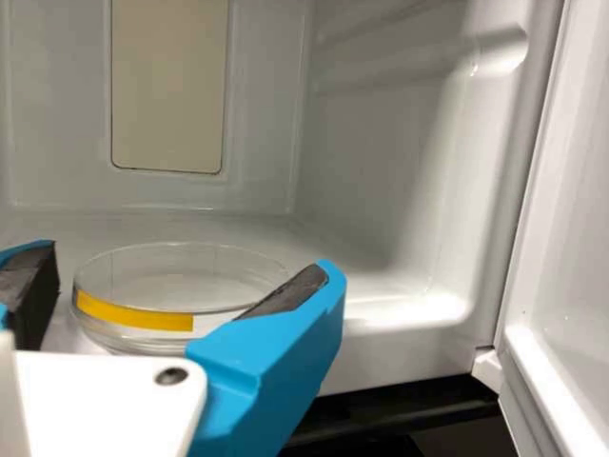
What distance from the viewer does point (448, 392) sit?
195 millimetres

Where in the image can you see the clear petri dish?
(180,275)

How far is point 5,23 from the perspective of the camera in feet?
0.928

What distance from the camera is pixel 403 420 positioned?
18.2 centimetres
